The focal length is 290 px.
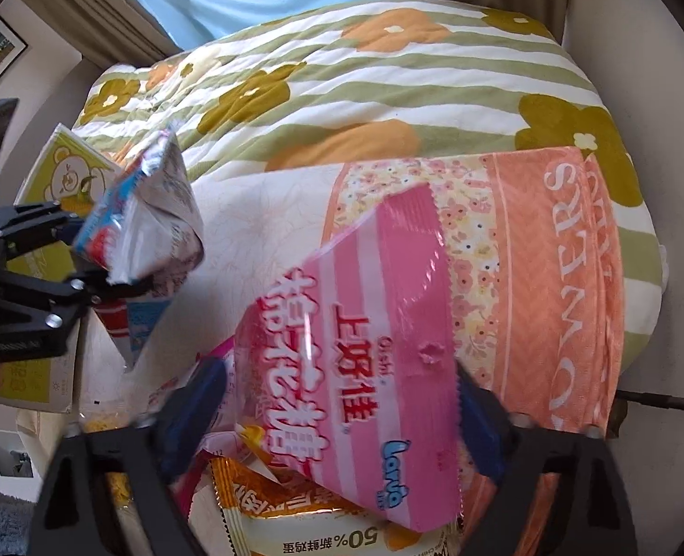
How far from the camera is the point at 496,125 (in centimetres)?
32.4

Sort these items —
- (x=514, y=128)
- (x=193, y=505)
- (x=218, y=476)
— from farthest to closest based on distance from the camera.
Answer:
(x=514, y=128) → (x=193, y=505) → (x=218, y=476)

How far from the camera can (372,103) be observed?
0.386m

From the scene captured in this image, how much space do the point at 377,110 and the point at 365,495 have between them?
449 mm

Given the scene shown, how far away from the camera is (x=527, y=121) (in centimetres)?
31.2

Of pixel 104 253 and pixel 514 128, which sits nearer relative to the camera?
pixel 104 253

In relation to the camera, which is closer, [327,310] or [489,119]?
[327,310]

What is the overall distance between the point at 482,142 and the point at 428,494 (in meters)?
0.395

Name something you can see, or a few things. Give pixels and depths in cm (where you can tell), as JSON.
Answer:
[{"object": "orange-and-white chiffon cake pack", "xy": [330, 538]}, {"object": "green-striped quilt", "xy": [376, 90], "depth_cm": 39.6}, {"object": "peach floral towel", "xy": [559, 291], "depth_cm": 11.0}]

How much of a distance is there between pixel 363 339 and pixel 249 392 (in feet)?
0.147

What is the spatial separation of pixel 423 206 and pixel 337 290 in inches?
1.48

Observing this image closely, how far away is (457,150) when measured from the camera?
333 millimetres

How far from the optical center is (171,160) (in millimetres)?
110

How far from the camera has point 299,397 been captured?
0.076 m

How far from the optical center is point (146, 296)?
4.93 inches

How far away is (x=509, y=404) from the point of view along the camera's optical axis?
107 mm

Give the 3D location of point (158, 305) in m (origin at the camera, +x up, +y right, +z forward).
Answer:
(-0.015, -0.103, 0.138)

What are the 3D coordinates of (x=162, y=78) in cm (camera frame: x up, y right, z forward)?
(71.0, -61.9, 67.6)
